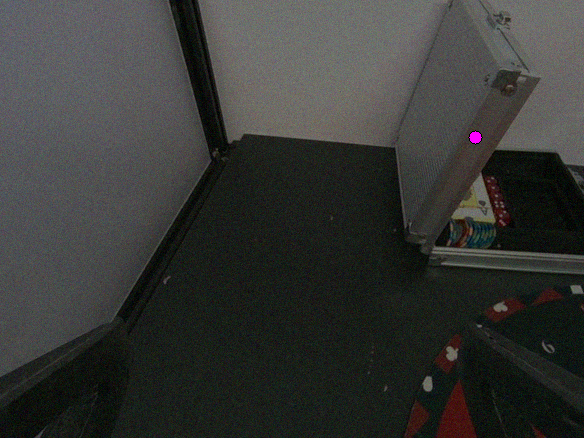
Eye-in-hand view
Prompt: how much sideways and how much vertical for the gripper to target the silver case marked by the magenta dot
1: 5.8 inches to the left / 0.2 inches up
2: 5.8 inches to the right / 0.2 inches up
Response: 2: 5.8 inches to the right / 0.2 inches up

